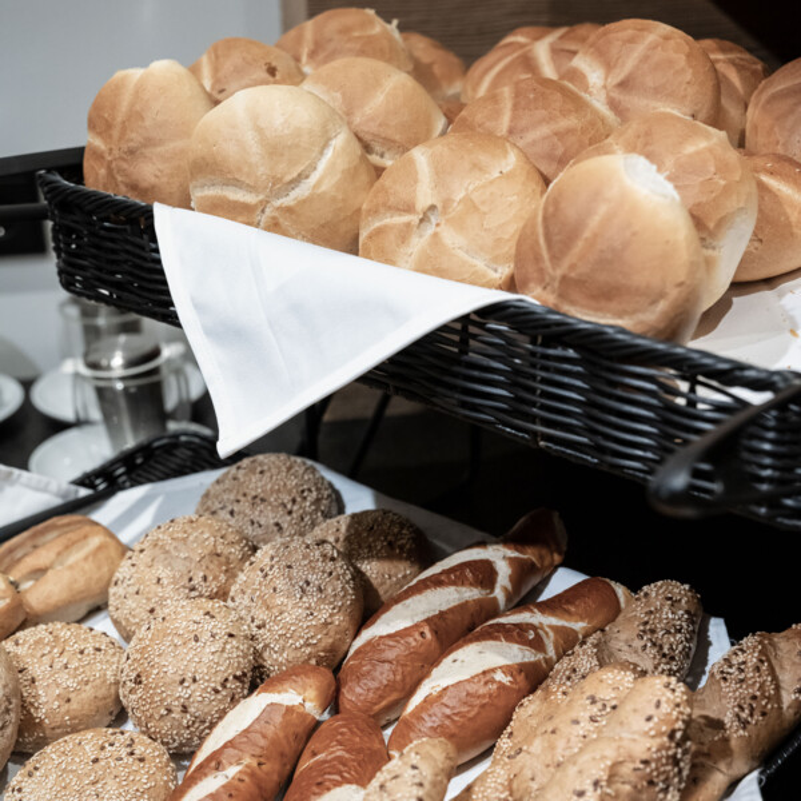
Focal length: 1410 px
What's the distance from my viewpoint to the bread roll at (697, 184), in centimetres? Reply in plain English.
From the viewpoint of this photo, the bread roll at (697, 184) is 65.5 cm away.
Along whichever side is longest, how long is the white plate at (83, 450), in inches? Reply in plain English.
The longest side of the white plate at (83, 450) is approximately 6.3 in.
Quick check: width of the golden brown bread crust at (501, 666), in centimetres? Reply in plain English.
For the golden brown bread crust at (501, 666), the width is 4.4 cm.
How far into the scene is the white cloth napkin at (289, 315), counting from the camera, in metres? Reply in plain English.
The depth of the white cloth napkin at (289, 315) is 0.690 m.
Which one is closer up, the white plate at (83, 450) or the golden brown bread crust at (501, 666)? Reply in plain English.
Of the white plate at (83, 450) and the golden brown bread crust at (501, 666), the lower depth value goes to the golden brown bread crust.
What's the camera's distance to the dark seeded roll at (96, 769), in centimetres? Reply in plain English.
From where the picture was taken, the dark seeded roll at (96, 769) is about 73.9 cm away.
